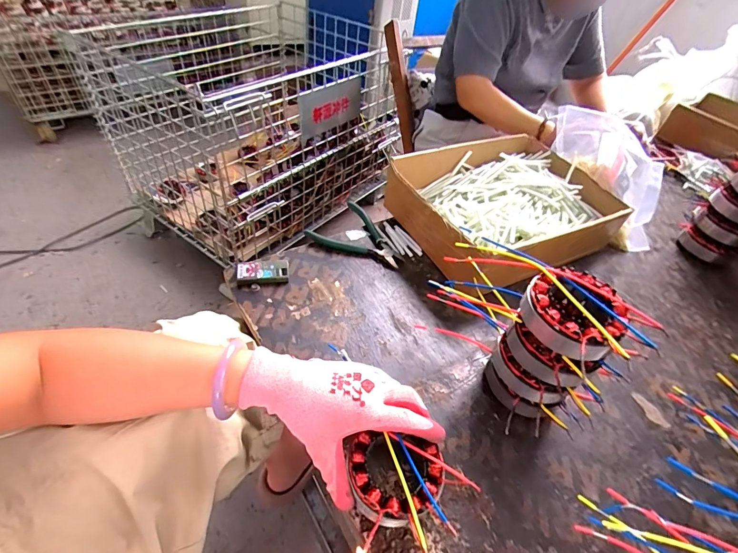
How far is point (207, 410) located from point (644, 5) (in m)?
2.029

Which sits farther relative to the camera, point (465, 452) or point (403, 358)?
point (403, 358)

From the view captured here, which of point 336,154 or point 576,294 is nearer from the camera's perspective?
point 576,294

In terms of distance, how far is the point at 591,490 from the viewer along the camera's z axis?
0.377 metres

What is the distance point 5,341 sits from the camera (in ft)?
0.972

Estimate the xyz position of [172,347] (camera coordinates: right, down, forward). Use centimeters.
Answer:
(-17.4, 6.3, 33.6)

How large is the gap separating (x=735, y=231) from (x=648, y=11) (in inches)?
54.34

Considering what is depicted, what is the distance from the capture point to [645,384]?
18.62 inches

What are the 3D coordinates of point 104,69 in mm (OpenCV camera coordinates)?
(-732, -574, 1050)

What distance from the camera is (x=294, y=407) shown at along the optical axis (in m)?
0.316

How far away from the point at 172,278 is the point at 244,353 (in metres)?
1.064

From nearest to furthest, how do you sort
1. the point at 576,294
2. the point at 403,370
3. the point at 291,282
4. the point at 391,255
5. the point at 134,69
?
the point at 576,294 → the point at 403,370 → the point at 291,282 → the point at 391,255 → the point at 134,69

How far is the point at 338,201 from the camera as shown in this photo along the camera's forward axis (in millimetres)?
1333

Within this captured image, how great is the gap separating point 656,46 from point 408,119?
0.850m

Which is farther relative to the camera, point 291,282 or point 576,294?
point 291,282

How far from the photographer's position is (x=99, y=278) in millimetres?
1215

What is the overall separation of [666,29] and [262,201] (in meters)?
1.684

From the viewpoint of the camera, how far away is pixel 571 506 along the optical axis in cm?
36.4

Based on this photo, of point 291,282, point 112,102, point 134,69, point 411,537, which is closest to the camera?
point 411,537

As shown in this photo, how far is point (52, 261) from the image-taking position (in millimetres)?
1230

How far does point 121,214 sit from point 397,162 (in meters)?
1.239

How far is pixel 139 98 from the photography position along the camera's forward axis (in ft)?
3.572

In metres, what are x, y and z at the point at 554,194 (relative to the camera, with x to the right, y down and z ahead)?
(0.305, -0.135, 0.625)
